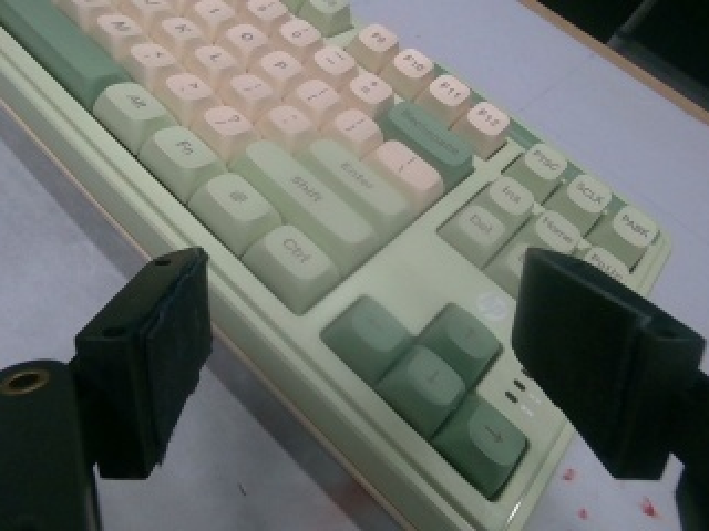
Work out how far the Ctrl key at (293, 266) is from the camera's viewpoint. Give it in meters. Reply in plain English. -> The Ctrl key at (293, 266) is at a depth of 0.127 m.
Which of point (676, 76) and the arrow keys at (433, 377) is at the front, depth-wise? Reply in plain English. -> When point (676, 76) and the arrow keys at (433, 377) are compared by distance to the camera, the closer is the arrow keys at (433, 377).
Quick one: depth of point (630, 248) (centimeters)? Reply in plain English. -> The depth of point (630, 248) is 17.2 cm.
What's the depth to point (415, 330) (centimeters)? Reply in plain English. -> Point (415, 330) appears at a camera distance of 13.5 cm.
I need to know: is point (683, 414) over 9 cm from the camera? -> no
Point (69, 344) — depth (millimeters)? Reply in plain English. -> Point (69, 344) has a depth from the camera of 123 mm.
